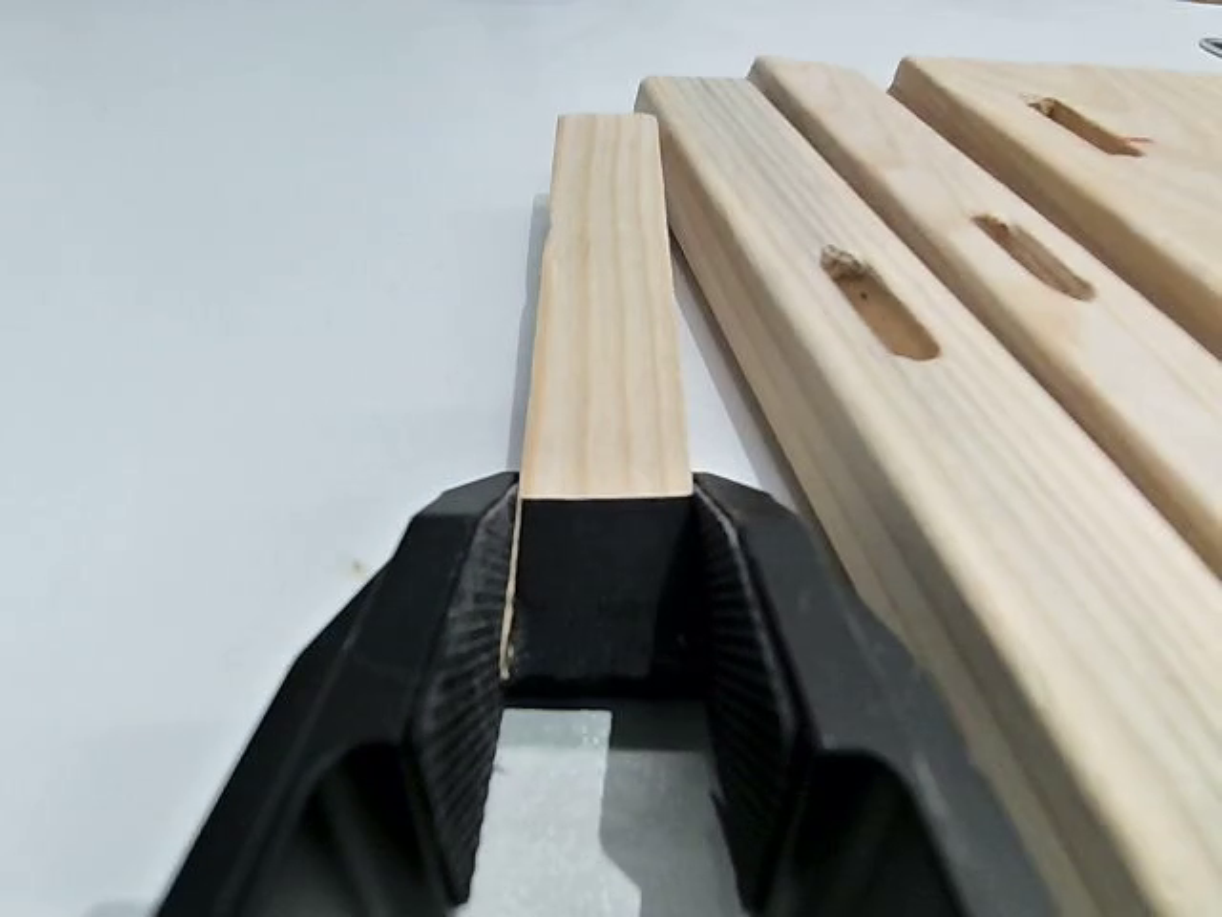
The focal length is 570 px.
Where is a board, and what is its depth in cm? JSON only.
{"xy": [978, 516], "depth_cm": 8.2}
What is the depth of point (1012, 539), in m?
0.08
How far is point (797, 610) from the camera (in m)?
0.06
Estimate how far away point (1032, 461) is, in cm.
8.8
